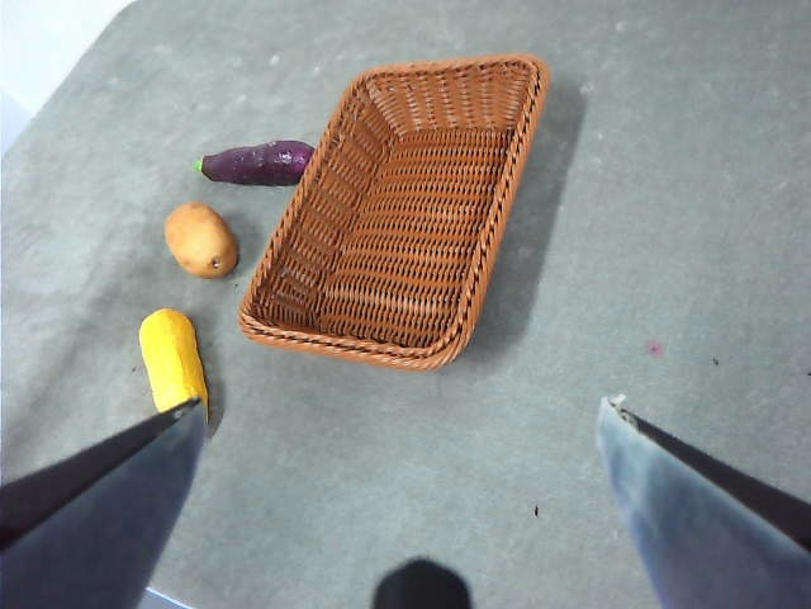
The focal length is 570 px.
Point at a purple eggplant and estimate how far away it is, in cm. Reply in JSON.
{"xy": [256, 160], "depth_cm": 57.7}
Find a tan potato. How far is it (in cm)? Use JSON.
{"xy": [200, 240], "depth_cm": 52.3}
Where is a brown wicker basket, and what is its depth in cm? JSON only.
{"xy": [402, 207], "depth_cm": 51.2}
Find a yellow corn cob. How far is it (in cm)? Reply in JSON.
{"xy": [172, 359], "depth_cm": 48.2}
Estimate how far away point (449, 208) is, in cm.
49.2
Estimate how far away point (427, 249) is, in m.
0.476
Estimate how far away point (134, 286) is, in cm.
59.7
